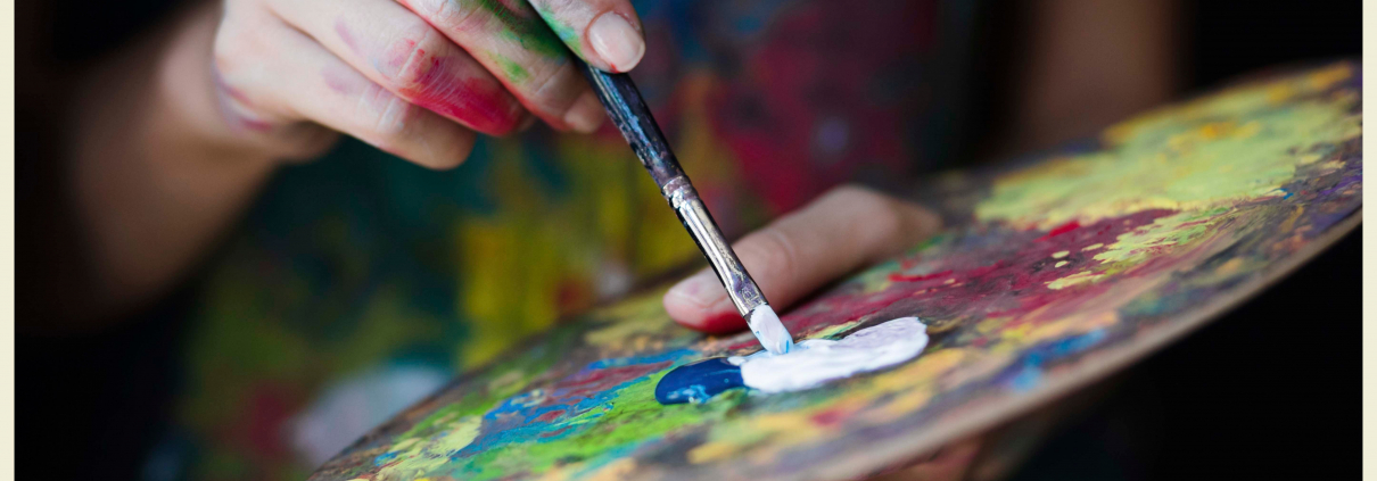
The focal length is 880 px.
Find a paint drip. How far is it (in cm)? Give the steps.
Position in the image: (796, 364)
Endpoints: (656, 392), (925, 337)
Apparent size = √((925 - 656)² + (392 - 337)²) = 275 px
Real size ≈ 5.9 cm
Depth = focal length × real size / apparent size = 880 × 5.9 / 275 = 18.9 cm
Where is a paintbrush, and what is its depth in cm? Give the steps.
Position in the image: (686, 201)
Endpoints: (576, 58), (785, 351)
Apparent size = √((785 - 576)² + (351 - 58)²) = 360 px
Real size ≈ 9.6 cm
Depth = focal length × real size / apparent size = 880 × 9.6 / 360 = 23.5 cm
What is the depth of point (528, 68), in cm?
23.6
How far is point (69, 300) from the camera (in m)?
0.334
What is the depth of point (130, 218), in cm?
33.0
